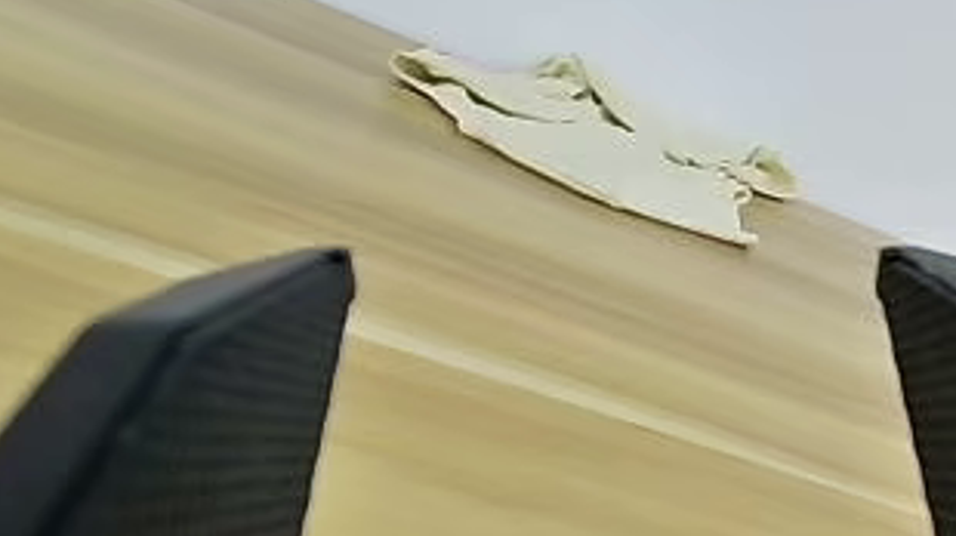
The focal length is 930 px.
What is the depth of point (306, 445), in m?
0.092
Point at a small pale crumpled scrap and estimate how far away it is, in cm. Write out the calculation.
Location: (590, 137)
Endpoints: (415, 49), (745, 209)
Span in pixels = √((745 − 415)² + (209 − 49)²) = 367 px
True span ≈ 22.1 cm
Depth = focal length × true span / span in pixels = 930 × 22.1 / 367 = 56.0 cm
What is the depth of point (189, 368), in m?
0.068
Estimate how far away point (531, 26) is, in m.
0.612
